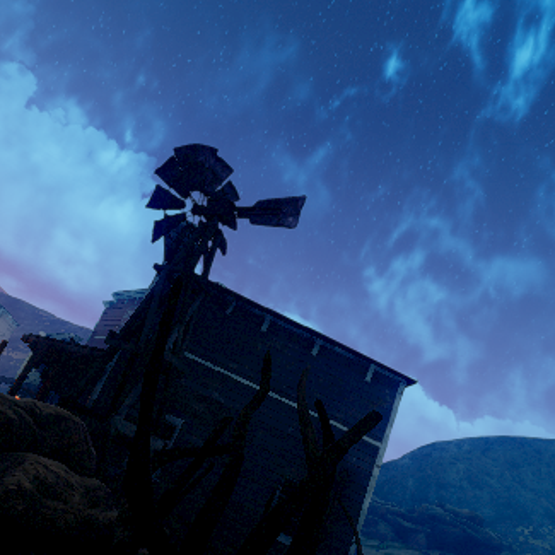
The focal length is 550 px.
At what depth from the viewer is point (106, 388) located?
570 inches

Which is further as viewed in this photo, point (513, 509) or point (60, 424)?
point (513, 509)

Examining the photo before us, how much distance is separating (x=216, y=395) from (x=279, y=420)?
1.91 m

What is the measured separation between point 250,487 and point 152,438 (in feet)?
19.5

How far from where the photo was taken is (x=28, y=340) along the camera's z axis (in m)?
14.4

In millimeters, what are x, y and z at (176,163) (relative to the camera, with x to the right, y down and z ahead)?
(-2049, -2305, 10840)

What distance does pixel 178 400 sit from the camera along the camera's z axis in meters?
14.8

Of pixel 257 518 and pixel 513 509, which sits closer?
pixel 257 518

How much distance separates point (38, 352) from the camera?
1419cm

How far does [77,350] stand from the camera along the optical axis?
14.4m

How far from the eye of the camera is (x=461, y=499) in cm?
6318

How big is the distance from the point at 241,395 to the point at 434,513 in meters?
42.2

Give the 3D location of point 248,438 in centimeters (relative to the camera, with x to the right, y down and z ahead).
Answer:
(-84, 437, 1498)

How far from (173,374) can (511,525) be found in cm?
5922

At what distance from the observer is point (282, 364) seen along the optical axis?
1586 centimetres

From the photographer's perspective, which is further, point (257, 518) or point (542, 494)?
point (542, 494)

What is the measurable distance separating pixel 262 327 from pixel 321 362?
6.76ft

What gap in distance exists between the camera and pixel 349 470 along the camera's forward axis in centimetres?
1537

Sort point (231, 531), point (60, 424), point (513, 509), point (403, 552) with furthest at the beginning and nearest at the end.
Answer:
point (513, 509), point (403, 552), point (231, 531), point (60, 424)

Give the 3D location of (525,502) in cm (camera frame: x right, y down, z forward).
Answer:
(2740, 2505, 6244)

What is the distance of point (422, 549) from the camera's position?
1860 inches

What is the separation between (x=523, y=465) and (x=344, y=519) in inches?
2481

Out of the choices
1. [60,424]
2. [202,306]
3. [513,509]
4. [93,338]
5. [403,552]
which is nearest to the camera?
[60,424]
